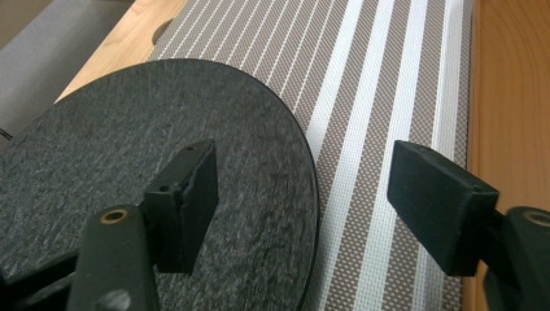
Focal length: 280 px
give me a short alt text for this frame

Two black gripper fingers over a dark round felt pad and a striped woven mat on a wooden surface.

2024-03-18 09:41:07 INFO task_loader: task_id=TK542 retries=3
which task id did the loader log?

TK542

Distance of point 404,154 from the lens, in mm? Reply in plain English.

The depth is 93 mm.

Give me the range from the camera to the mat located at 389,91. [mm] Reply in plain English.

Its depth is about 172 mm.

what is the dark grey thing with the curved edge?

It looks like a round felt placemat or pad.

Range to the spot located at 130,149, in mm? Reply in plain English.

178 mm.

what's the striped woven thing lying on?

a wooden surface

